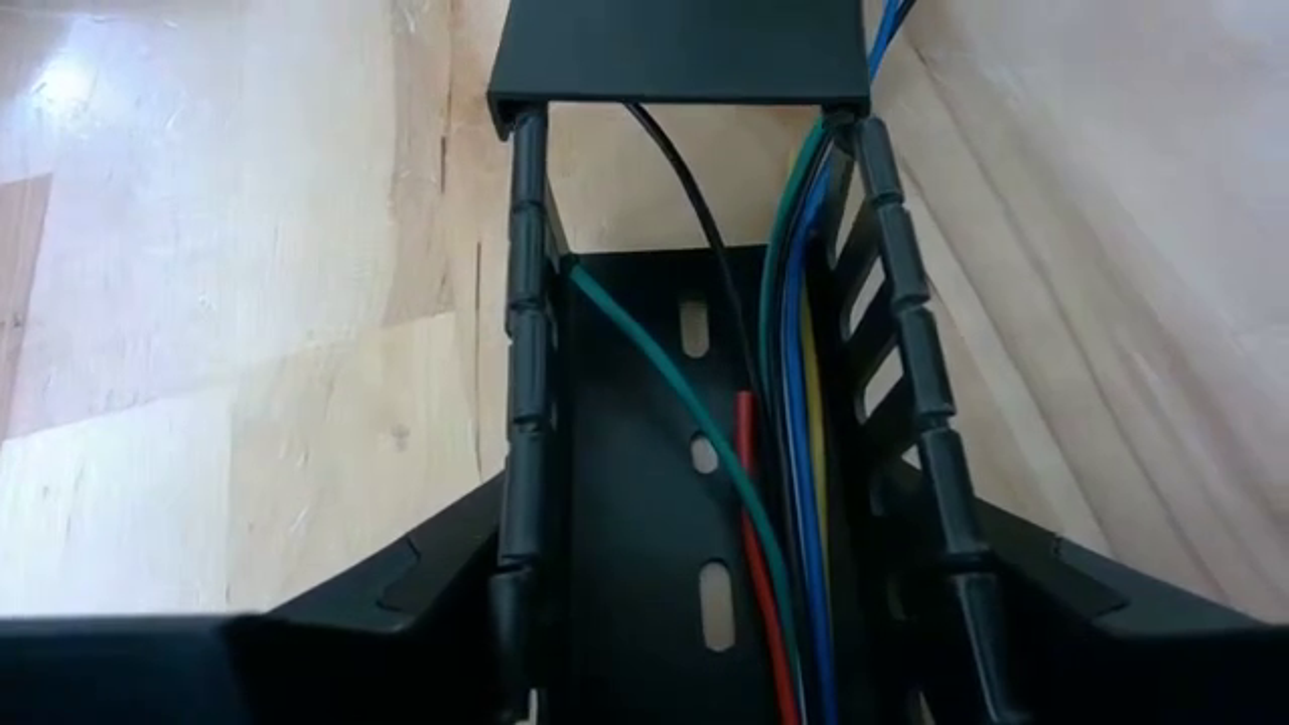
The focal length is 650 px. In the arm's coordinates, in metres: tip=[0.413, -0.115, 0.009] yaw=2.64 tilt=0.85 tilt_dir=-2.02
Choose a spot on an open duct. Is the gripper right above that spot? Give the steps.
Open duct: pixel (625, 585)
Going straight down, the gripper lands at: (710, 482)
Gap right in the image ≈ -0.015 m
Gap up in the image ≈ -0.017 m
Image right, in the arm's axes = (cos(yaw), sin(yaw)) = (cos(2.64), sin(2.64)) = (-0.877, 0.481)
Image up, in the arm's axes = (-sin(yaw), cos(yaw)) = (-0.481, -0.877)
Move = gap right · image right + gap up · image up = -0.015 · (-0.877, 0.481) + (-0.017) · (-0.481, -0.877) = (0.021, 0.008) m
Target = tip + move = (0.413, -0.115) + (0.021, 0.008) = (0.434, -0.107) m
Distance to move = √(0.021² + 0.008²) = 0.022 m
Lined up (within 0.02 m)? 0.022 ≥ 0.02, so no
